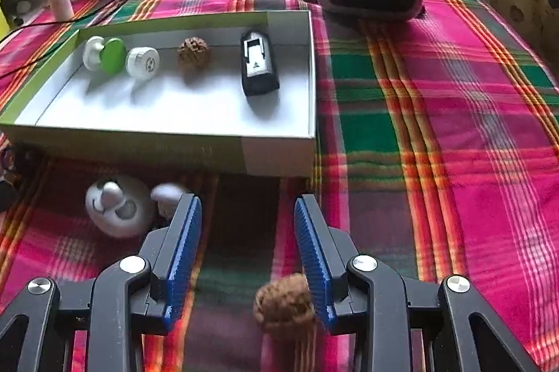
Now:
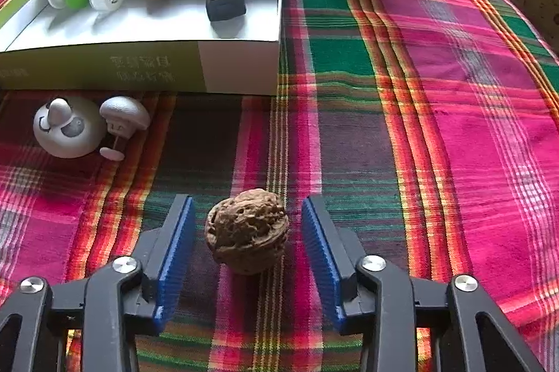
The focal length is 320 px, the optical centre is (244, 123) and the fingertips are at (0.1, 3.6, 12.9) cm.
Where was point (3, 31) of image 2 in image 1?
[40, 93]
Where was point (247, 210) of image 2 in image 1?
[289, 296]
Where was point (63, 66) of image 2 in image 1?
[107, 144]
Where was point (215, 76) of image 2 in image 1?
[255, 163]
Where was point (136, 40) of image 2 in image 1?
[182, 132]
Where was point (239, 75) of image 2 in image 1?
[277, 163]
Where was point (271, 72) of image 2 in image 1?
[307, 156]
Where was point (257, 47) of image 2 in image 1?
[295, 142]
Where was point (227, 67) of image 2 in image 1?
[267, 157]
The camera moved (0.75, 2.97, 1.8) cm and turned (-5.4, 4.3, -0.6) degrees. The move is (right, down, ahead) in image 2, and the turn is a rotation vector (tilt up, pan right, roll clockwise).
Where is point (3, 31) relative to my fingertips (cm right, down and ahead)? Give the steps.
Match in image 1: (40, 93)
Lens distortion: too large to triangulate
Depth by eye ≈ 21.6 cm
Right of the camera ≈ -21.5 cm
Down from the camera ≈ -8.2 cm
From the fingertips = (right, down, depth) - fingertips = (-21.5, -8.2, 21.6) - (0.1, 3.6, 12.9) = (-21.6, -11.8, 8.7) cm
Between the fingers? no
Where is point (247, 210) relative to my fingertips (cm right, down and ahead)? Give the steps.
Match in image 1: (289, 296)
Lens distortion: too large to triangulate
Depth by eye ≈ 10.0 cm
Right of the camera = (x - centre x) * depth / focal length = (247 - 244) * 10.0 / 320 = 0.1 cm
Down from the camera = (y - centre y) * depth / focal length = (210 - 123) * 10.0 / 320 = 2.7 cm
From the fingertips = (right, down, depth) - fingertips = (0.1, 2.7, 10.0) - (0.1, 3.6, 12.9) = (0.0, -0.9, -2.9) cm
Between the fingers? maybe
